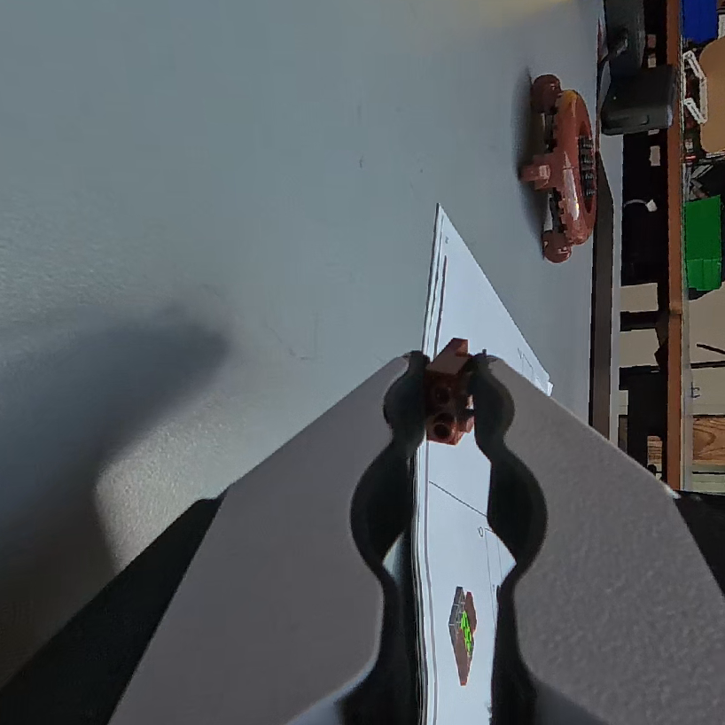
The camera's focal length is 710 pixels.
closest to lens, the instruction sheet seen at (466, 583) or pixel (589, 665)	pixel (589, 665)
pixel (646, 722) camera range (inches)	2.4
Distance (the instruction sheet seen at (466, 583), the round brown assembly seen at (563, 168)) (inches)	8.4
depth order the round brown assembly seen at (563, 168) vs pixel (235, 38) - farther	round brown assembly seen at (563, 168)
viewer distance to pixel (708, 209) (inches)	81.5
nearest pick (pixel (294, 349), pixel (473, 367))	pixel (473, 367)
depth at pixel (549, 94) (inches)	14.7
